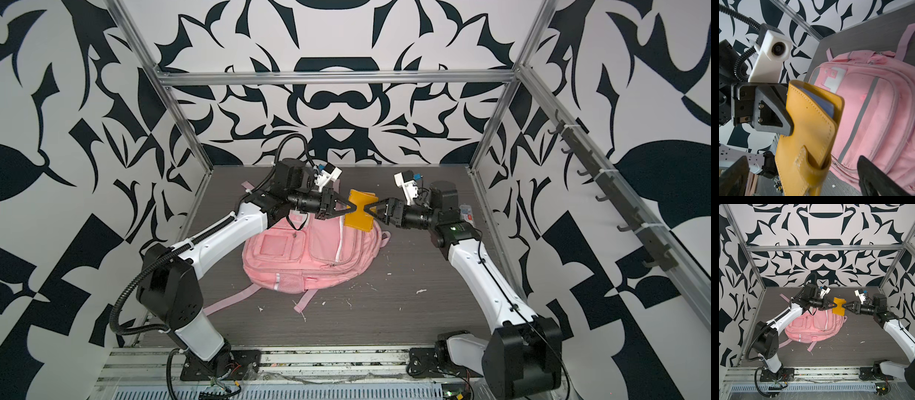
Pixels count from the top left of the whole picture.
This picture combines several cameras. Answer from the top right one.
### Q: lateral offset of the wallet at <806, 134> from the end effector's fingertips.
Roughly 0.3 cm to the right for the wallet at <806, 134>.

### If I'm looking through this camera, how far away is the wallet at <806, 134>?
About 10.6 cm.

